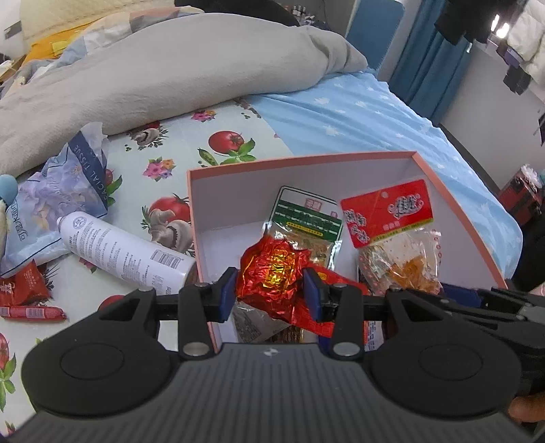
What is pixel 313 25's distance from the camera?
1.514m

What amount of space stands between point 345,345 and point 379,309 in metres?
0.038

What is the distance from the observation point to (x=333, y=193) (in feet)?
1.193

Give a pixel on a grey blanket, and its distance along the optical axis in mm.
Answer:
[170,68], 472 mm

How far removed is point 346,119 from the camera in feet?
1.852

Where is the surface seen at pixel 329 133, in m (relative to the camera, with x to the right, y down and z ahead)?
(0.122, -0.170, 0.517)

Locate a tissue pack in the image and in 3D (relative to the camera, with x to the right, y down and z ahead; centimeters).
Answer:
(61, 190), at (-29.4, -3.1, 26.3)

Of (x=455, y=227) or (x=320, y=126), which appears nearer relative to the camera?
(x=455, y=227)

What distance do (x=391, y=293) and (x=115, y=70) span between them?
2.214ft

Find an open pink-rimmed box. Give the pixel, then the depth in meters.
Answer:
[300,161], 0.298 meters

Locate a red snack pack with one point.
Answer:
[24, 290]

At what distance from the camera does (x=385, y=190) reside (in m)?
0.230

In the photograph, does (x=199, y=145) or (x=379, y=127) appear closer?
(x=199, y=145)

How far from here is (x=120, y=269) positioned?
0.815 ft

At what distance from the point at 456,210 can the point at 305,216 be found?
8.58 inches

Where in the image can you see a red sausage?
[34, 312]

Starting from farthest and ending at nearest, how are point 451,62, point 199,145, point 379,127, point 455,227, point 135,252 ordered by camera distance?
point 451,62 > point 379,127 > point 199,145 > point 455,227 > point 135,252

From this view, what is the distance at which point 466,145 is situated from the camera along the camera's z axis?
5.473 feet

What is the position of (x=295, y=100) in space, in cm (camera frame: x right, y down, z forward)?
(5.7, -27.2, 57.4)

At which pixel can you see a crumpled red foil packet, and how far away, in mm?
(272, 272), 146 mm

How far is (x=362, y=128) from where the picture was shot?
1.814ft

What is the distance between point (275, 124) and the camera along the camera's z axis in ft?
1.683

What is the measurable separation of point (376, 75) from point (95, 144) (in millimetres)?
1652
